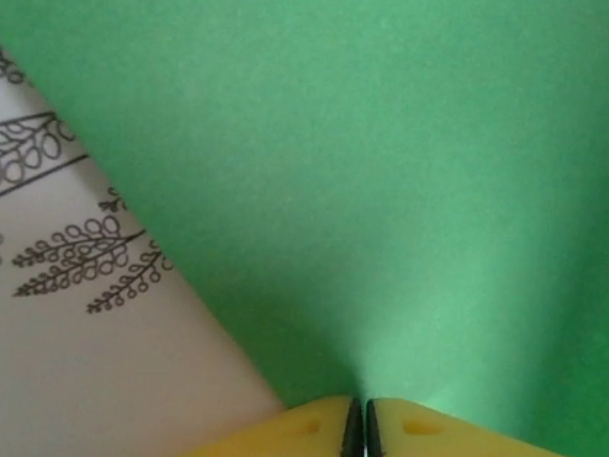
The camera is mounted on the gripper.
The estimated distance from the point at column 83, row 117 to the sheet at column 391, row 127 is 0.040 meters.
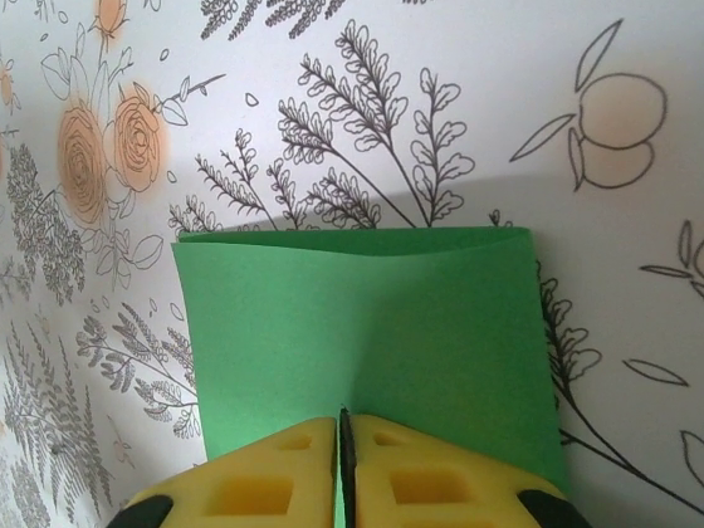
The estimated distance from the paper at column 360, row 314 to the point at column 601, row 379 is 0.038 meters.
